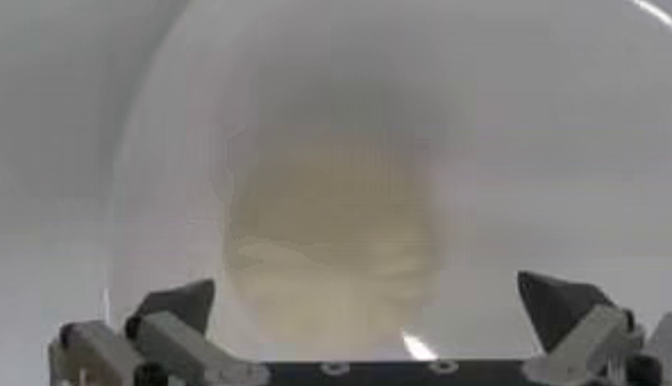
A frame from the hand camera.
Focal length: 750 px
Query: How far apart are the surface at (x=160, y=71) and the baozi seen at (x=332, y=232) in real space, point to point in cm?
Result: ~9.3 cm
Query: Where along the depth axis is the baozi seen at (x=332, y=232), counting from the camera in cm?
Result: ~30.4 cm
Query: Depth to the surface at (x=416, y=12), please. Give it in cm.
Result: ~29.1 cm
Query: Give me the depth of the surface at (x=564, y=207). Give it in cm.
Result: ~30.9 cm
Query: the camera and the surface at (x=468, y=105) less than 67 cm apart? True or false?
Result: True
Query: What is the depth value of the surface at (x=532, y=98) in cm?
Result: ~30.2 cm
Query: How far off is the surface at (x=135, y=60) from whoever took this picture in cm?
Result: ~29.8 cm
